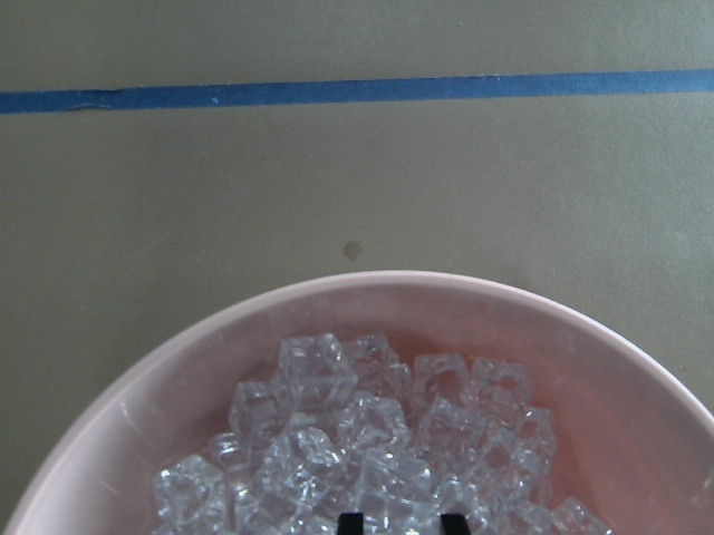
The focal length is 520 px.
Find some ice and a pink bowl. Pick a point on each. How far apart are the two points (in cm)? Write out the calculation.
Ice: at (190, 489), depth ≈ 17.8 cm
Pink bowl: at (636, 435), depth ≈ 15.2 cm
Offset across the image ≈ 14.3 cm
Depth offset = 17.8 − 15.2 = 2.6 cm
Straight-line distance = √(offset across the image² + depth offset²) = √(14.3² + 2.6²) = 14.5 cm
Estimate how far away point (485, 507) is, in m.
0.18
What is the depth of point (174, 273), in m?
0.23
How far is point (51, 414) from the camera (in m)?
0.22
